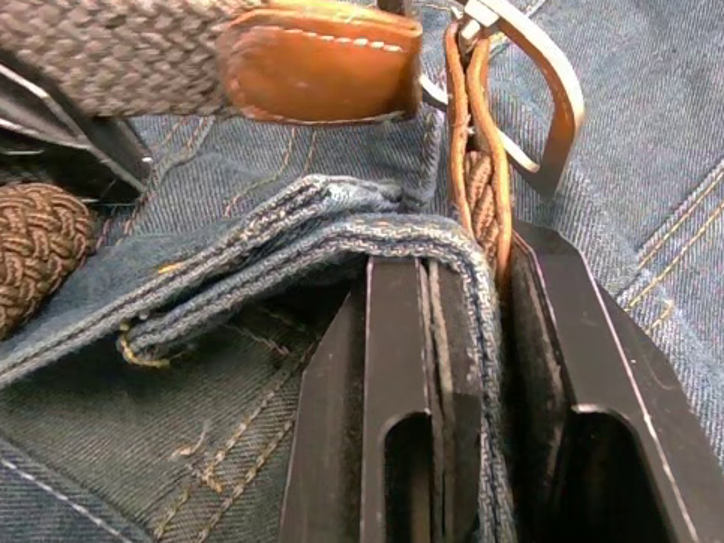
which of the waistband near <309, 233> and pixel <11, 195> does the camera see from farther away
pixel <11, 195>
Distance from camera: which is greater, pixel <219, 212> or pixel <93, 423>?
pixel <219, 212>
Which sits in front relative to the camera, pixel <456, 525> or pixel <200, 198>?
pixel <456, 525>
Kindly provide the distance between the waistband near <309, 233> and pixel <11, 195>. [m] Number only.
0.067
